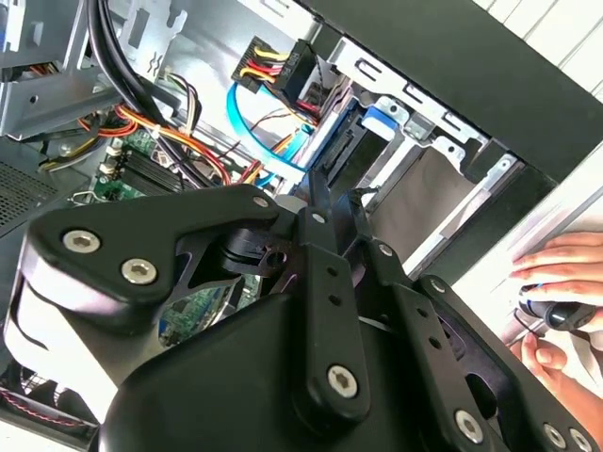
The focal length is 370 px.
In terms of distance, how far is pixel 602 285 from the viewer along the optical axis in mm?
333

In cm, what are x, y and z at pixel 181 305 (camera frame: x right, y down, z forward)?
(-14.0, 9.7, 43.9)

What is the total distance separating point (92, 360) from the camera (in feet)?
0.205

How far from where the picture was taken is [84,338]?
64mm

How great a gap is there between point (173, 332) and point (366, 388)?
0.446 meters

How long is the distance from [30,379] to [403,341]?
0.388 m

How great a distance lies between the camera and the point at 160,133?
0.251m

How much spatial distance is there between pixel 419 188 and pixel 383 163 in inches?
4.50

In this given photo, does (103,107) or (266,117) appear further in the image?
(266,117)

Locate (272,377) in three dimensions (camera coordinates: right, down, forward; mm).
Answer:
(-5, 27, 66)

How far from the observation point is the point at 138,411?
0.169 feet

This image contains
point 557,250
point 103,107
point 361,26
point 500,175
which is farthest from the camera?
point 557,250

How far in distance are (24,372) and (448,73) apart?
1.350 ft

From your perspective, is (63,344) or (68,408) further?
(68,408)

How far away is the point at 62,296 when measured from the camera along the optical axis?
0.214ft

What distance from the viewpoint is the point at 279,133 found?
1.142ft

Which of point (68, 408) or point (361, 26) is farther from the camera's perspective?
point (68, 408)

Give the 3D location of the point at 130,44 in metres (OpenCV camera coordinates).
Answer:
(-0.122, -0.129, 0.266)

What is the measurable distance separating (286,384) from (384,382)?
0.073 feet

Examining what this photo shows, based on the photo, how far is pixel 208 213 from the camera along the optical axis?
0.096 m

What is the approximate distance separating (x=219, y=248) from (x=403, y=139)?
123 millimetres

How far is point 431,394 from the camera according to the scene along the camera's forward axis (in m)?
0.069

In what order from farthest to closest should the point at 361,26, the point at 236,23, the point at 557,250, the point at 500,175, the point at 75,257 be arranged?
the point at 557,250, the point at 236,23, the point at 500,175, the point at 361,26, the point at 75,257
